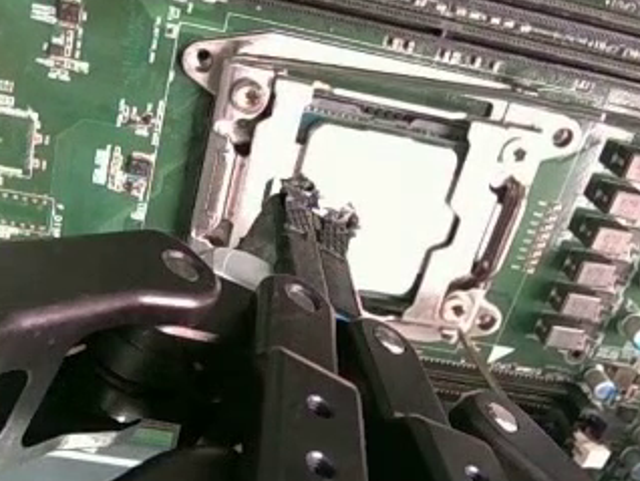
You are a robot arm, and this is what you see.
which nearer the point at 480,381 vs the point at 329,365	the point at 329,365
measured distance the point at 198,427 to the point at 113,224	10.4 centimetres
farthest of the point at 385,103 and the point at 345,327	the point at 385,103
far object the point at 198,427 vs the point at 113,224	the point at 113,224
